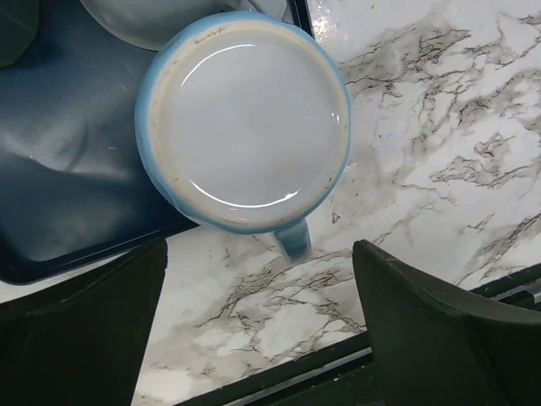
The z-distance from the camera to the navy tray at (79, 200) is 19.3 centimetres.
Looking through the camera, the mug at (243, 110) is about 11.3 centimetres away.
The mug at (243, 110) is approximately 7.8 centimetres in width.
